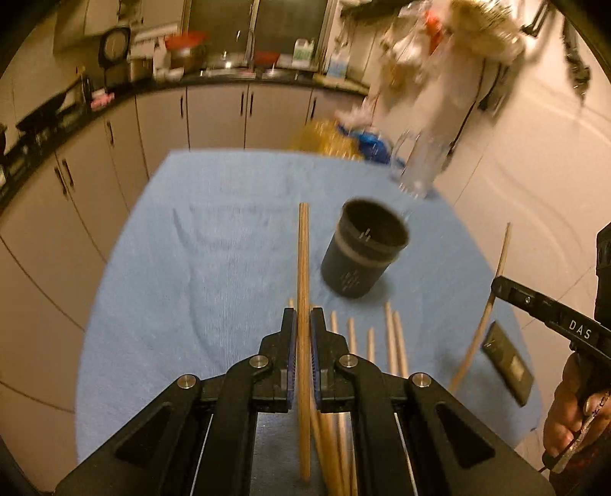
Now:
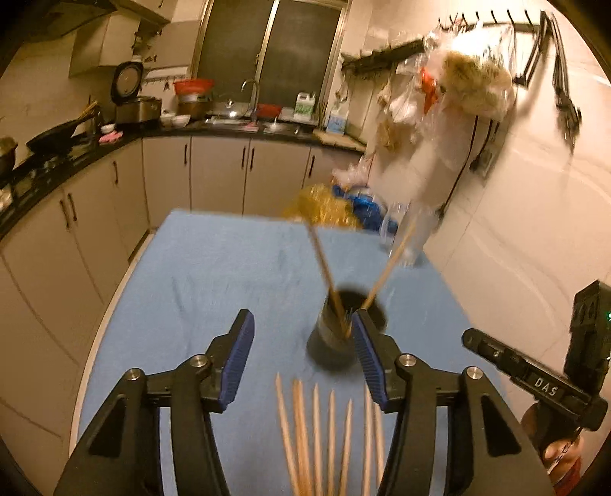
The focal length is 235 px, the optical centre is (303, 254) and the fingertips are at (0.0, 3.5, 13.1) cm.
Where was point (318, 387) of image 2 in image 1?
[335, 314]
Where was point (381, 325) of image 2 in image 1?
[401, 243]
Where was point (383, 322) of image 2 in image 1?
[405, 240]
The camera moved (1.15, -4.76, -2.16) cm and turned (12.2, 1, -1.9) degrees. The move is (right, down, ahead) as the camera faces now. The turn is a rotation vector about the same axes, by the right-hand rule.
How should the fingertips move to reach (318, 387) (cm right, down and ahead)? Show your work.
Same point in image 1: (335, 314)
Lens distortion: too large to triangulate
Depth ≈ 27.6 cm
Right of the camera ≈ 1.9 cm
Down from the camera ≈ 17.6 cm
From the fingertips = (right, down, depth) - fingertips = (1.9, 17.6, 27.6) - (0.0, 3.5, 13.1) = (1.9, 14.1, 14.5) cm
Would closing now pinch that exact spot? no
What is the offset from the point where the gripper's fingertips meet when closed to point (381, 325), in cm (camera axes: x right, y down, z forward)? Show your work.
Same point in image 1: (401, 243)
Lens distortion: too large to triangulate
Depth ≈ 25.9 cm
Right of the camera ≈ 9.2 cm
Down from the camera ≈ 8.4 cm
From the fingertips = (right, down, depth) - fingertips = (9.2, 8.4, 25.9) - (0.0, 3.5, 13.1) = (9.2, 4.9, 12.8) cm
Would closing now pinch that exact spot? no
